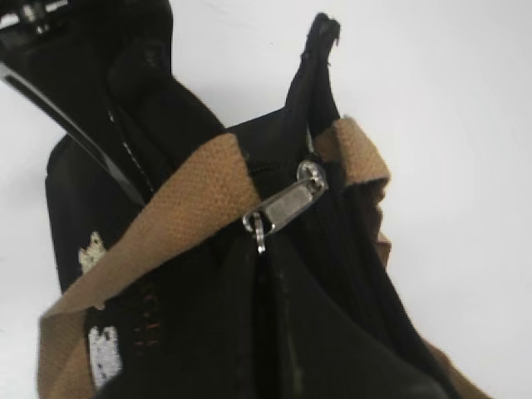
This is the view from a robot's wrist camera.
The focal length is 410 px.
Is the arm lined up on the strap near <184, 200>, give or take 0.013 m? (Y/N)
N.
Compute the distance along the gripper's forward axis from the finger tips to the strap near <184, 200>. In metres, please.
0.009 m.
